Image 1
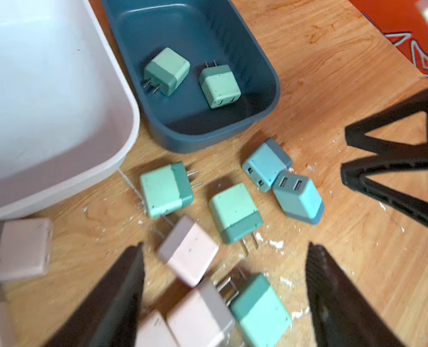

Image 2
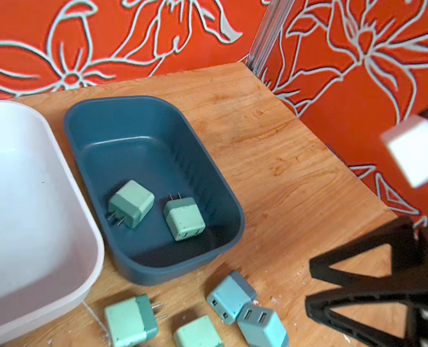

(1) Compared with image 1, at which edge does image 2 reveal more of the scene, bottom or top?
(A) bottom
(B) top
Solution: (B)
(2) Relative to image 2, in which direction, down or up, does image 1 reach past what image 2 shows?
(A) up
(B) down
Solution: (B)
